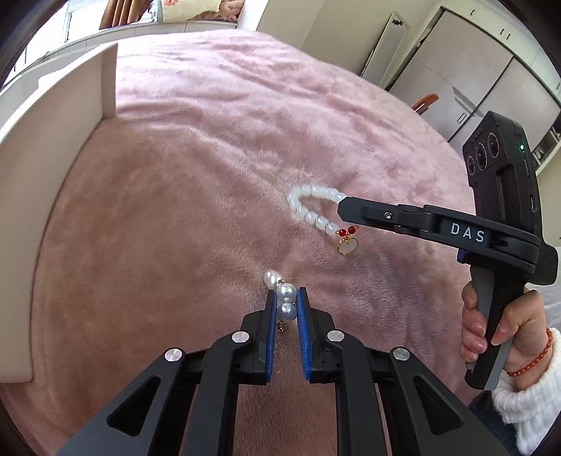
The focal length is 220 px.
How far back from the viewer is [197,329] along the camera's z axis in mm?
111

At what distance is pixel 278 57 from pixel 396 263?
0.468 metres

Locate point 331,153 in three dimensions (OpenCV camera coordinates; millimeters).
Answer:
(60, -110, 247)

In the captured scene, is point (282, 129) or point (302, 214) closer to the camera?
point (302, 214)

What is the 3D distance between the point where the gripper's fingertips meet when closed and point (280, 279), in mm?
17

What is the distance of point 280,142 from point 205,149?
0.089 metres

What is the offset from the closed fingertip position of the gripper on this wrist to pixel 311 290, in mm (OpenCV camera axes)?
(21, 0, 23)

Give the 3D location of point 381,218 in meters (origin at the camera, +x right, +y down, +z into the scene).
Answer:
(0.064, -0.015, 0.130)

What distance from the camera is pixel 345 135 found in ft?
0.920

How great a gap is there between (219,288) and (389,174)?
26.7 centimetres

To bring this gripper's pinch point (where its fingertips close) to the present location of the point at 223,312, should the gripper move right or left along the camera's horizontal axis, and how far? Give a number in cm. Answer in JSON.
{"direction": "left", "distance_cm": 3.6}

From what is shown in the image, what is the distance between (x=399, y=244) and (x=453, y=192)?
45.3 cm

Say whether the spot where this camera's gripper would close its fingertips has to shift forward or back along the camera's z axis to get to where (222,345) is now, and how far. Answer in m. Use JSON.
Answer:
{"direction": "back", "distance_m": 0.058}

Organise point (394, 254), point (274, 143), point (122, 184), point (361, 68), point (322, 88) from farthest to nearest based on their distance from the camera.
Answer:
point (361, 68) → point (322, 88) → point (274, 143) → point (394, 254) → point (122, 184)

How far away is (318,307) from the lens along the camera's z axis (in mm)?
147

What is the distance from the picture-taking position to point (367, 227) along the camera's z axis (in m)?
0.209

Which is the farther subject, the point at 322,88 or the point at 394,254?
the point at 322,88

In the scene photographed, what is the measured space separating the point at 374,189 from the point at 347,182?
0.037 m

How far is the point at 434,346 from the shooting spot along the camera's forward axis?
0.544ft

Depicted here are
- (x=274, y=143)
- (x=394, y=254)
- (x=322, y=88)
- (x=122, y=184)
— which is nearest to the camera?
(x=122, y=184)

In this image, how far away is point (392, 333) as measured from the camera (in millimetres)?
159

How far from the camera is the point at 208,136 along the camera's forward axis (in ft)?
0.635

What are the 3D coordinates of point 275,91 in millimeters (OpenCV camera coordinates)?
(-12, -256, 301)

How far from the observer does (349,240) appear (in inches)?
6.92

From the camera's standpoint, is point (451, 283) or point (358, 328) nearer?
point (358, 328)

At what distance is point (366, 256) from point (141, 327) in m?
0.188

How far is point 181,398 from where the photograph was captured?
53mm
